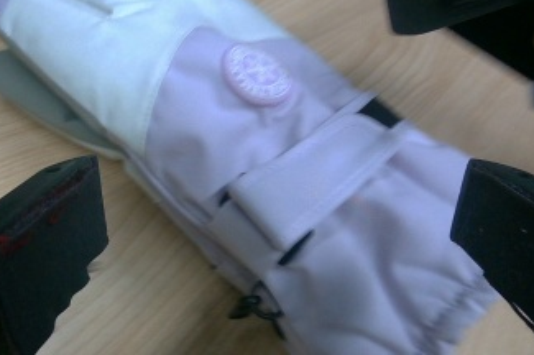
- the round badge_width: 30 millimeters
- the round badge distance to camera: 139 millimeters
